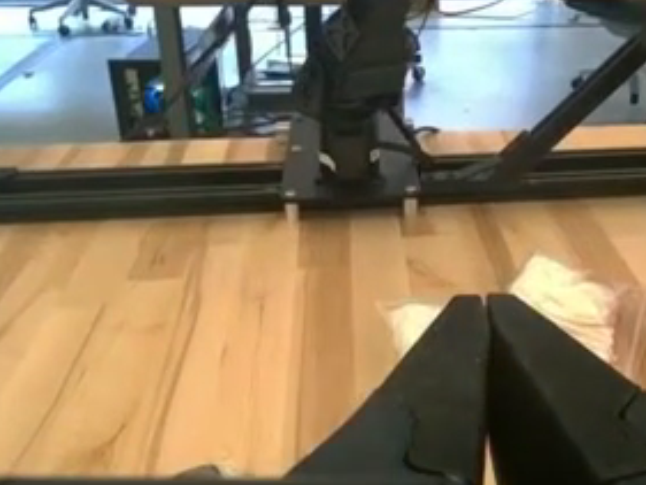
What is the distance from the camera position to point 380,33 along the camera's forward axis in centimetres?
58.6

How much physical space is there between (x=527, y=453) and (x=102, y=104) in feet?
11.712

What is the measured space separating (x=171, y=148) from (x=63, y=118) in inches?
104.01

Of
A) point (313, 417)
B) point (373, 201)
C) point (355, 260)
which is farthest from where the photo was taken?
point (373, 201)

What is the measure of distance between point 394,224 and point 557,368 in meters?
0.587

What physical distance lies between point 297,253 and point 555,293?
221 mm

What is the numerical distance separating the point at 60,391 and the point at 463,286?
285 mm

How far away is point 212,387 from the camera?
0.488 m

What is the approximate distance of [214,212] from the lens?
703 millimetres

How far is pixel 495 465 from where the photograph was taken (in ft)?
0.301

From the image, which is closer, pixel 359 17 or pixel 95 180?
pixel 359 17

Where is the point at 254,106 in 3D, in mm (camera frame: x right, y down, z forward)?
(-248, -508, 2822)

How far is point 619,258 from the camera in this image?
1.918 feet

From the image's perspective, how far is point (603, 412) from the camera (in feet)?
0.223

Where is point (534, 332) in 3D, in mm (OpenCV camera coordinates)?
(26, 11, 90)

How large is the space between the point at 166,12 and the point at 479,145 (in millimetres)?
1319

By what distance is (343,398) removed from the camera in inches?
18.42

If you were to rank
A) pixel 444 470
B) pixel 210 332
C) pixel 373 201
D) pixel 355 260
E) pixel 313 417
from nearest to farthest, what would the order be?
1. pixel 444 470
2. pixel 313 417
3. pixel 210 332
4. pixel 355 260
5. pixel 373 201

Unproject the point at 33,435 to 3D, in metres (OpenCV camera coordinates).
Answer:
(-0.165, 0.111, 0.462)

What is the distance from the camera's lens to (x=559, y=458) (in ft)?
0.221

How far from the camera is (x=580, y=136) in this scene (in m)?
0.800

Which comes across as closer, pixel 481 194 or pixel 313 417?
pixel 313 417

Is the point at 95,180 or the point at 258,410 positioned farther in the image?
the point at 95,180
